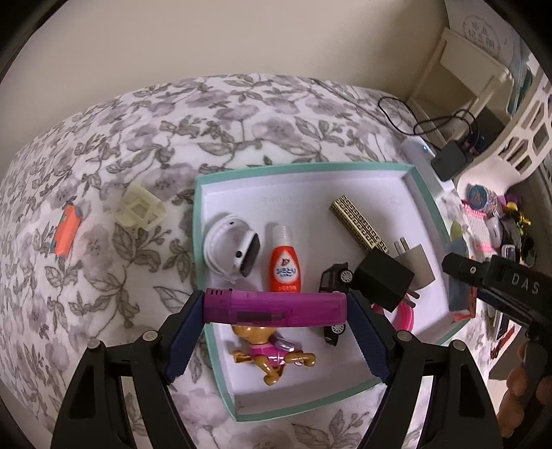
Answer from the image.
1. depth of the purple lighter at pixel x=274, y=308
Give it in cm. Round it.
about 11 centimetres
2. Depth to the tray at pixel x=304, y=168, please. Give it in cm. Round it.
about 23 centimetres
3. What's the camera's distance to the gold bar at pixel x=358, y=226 (cm)? Round it.
about 21 centimetres
4. Going by depth from the camera, is the toy dog at pixel x=272, y=352 the nearer one relative to the red bottle at pixel x=284, y=264?
yes
